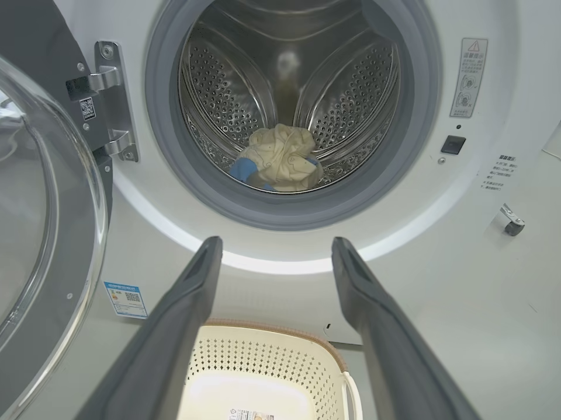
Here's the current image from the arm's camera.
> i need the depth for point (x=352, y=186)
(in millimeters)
approximately 410 millimeters
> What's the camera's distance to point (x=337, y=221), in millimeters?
approximately 422 millimeters
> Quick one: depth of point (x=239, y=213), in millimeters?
approximately 423 millimeters
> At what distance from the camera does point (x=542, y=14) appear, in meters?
approximately 0.241 meters
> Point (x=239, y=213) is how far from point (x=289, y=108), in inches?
approximately 14.0 inches
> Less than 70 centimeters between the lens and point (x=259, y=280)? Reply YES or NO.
YES
